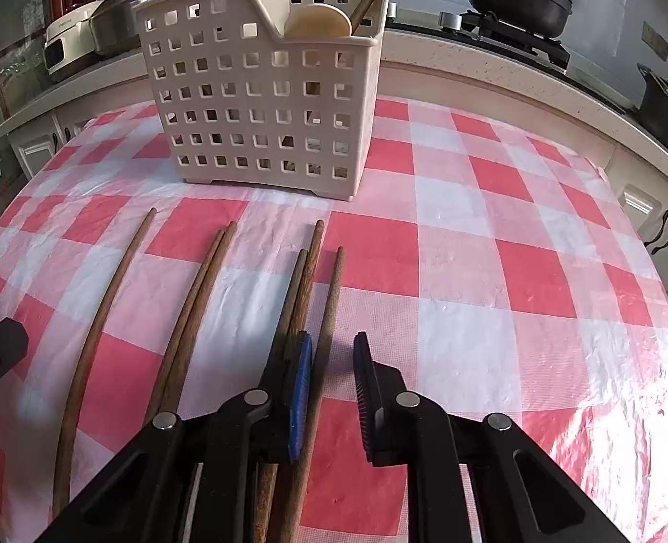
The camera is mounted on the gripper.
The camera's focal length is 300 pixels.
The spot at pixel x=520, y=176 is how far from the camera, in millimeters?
About 237 millimeters
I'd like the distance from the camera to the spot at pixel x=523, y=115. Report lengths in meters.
About 0.305 meters
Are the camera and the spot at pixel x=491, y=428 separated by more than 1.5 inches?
Yes
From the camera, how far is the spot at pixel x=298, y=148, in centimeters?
About 16.8 centimeters
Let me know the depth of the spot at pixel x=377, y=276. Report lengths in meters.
About 0.158 meters
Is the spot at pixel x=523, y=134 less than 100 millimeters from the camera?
No
